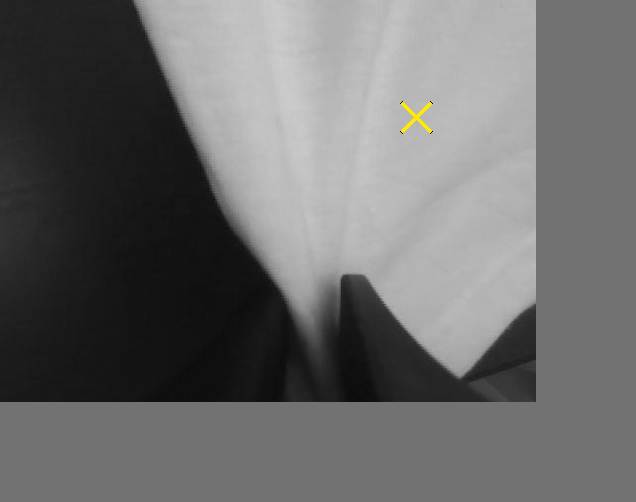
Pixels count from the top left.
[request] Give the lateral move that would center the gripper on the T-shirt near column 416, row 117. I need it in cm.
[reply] Right: 3.2 cm.
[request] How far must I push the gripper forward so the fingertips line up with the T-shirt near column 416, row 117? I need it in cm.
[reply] 5.2 cm.
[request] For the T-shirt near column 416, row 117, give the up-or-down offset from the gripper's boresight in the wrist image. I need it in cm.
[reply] Up: 3.6 cm.
